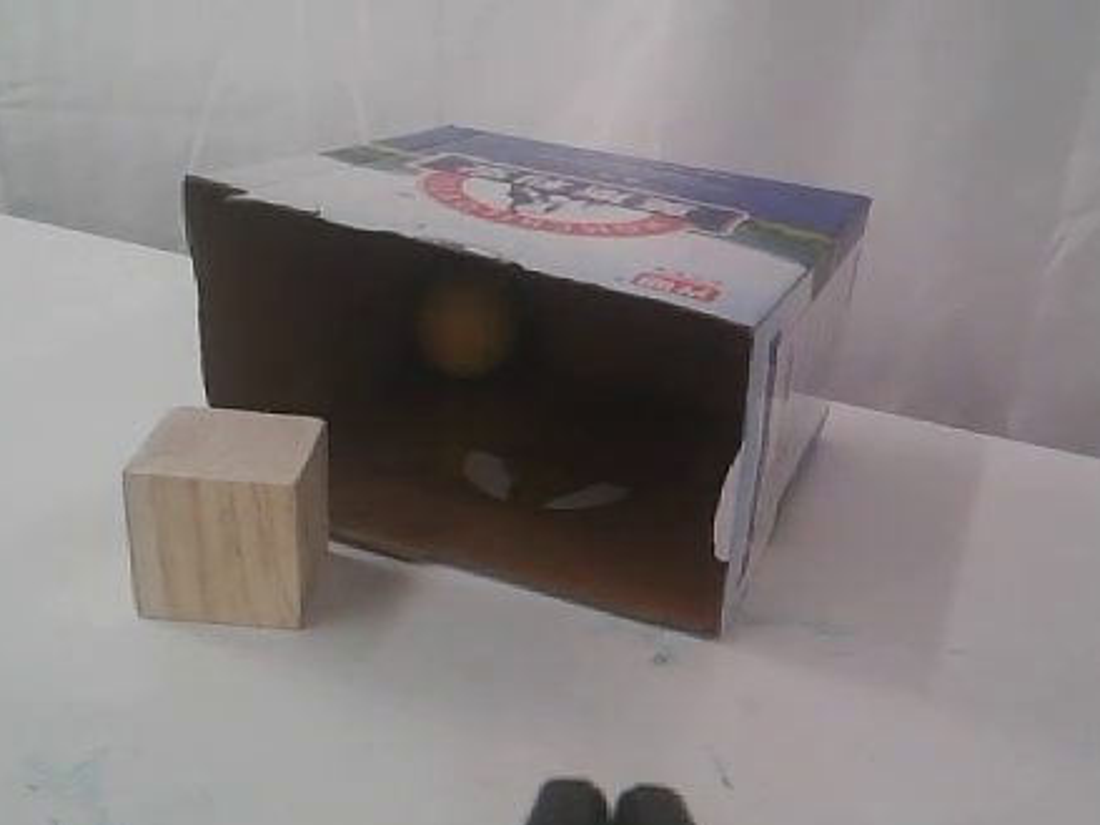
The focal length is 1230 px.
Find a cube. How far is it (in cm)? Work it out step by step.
Location: (224, 517)
Edge pixels: (218, 622), (233, 412)
Apparent size = sqrt((233 - 218)^2 + (622 - 412)^2) = 211 px
Real size: about 8.1 cm
Depth = focal length * real size / apparent size = 1230 * 8.1 / 211 = 47.2 cm
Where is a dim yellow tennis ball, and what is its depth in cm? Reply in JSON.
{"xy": [467, 327], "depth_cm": 65.2}
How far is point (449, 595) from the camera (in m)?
0.497
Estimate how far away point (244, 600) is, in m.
0.460
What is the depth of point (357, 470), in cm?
57.2
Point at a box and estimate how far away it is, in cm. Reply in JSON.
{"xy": [565, 226], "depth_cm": 49.2}
